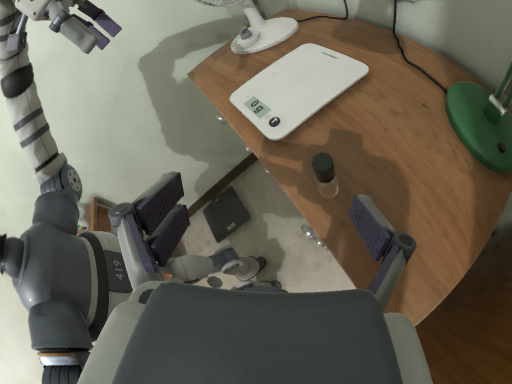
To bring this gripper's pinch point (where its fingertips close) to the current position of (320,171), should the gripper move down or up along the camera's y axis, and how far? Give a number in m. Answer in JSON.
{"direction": "up", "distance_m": 0.025}

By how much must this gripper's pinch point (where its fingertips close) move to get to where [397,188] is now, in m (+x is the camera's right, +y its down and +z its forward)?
(0.158, -0.012, 0.053)

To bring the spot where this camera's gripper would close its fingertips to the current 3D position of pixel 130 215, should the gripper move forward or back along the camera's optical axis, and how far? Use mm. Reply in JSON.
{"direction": "back", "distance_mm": 55}

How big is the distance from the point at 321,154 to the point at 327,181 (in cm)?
3.0

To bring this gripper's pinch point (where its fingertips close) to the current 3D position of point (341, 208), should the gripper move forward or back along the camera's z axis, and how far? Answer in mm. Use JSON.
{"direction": "forward", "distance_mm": 77}

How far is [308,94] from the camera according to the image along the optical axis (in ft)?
0.867

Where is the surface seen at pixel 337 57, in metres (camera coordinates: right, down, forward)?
(0.147, -0.242, 0.268)

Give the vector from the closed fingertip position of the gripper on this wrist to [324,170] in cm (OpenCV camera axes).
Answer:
(5.1, -2.6, 2.7)

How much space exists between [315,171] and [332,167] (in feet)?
0.052

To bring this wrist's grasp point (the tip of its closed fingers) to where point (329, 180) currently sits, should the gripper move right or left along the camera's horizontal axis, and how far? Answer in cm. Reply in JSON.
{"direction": "right", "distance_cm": 6.4}

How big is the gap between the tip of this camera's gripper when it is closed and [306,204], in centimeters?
11.1

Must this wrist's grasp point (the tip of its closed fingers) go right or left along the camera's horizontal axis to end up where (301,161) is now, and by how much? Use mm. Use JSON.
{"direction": "right", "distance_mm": 52}

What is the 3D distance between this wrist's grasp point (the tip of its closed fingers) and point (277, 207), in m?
1.060

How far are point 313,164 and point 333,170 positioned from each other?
21 mm

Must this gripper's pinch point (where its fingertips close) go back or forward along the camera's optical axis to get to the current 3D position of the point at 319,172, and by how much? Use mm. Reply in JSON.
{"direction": "forward", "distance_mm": 31}

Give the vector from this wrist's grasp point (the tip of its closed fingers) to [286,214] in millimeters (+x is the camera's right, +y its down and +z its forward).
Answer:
(174, 127, 1009)

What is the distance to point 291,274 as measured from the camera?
1003 millimetres

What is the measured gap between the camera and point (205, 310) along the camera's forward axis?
0.019 metres

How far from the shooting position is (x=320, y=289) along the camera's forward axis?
906 mm

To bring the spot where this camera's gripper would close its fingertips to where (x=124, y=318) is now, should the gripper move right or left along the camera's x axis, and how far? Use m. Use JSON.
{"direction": "left", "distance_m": 0.040}
